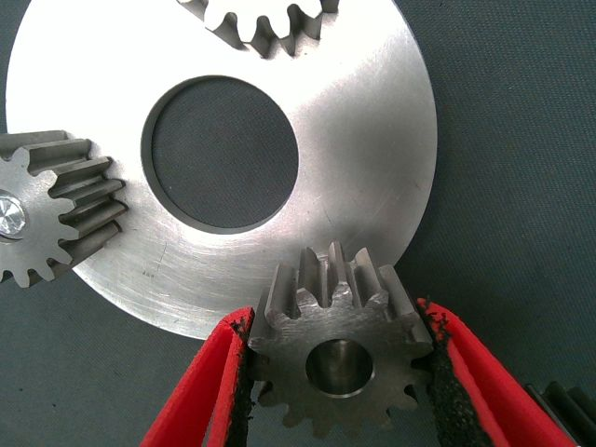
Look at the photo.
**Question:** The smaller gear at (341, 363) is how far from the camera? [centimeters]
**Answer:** 8.4 centimeters

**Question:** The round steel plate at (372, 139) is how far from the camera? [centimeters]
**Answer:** 11.1 centimeters

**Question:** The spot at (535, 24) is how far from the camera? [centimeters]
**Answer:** 10.9 centimeters

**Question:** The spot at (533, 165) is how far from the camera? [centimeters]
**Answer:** 12.1 centimeters

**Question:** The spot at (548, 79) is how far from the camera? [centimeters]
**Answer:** 11.4 centimeters

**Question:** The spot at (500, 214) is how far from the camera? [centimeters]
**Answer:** 12.6 centimeters

